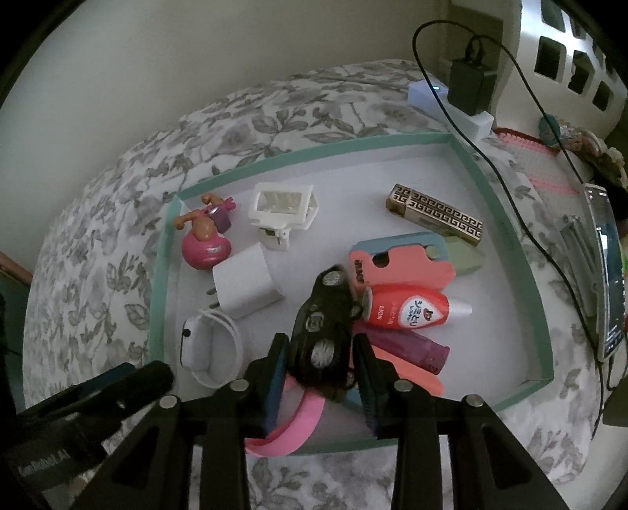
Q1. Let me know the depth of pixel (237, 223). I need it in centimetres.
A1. Around 21.7 cm.

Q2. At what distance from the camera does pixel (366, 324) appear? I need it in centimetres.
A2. Around 15.1 cm.

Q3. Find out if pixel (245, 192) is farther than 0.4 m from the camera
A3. No.

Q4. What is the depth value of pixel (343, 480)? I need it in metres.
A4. Around 0.124 m.

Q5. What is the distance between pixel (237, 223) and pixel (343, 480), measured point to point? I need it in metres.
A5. Around 0.234 m.

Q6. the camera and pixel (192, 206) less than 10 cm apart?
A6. No.

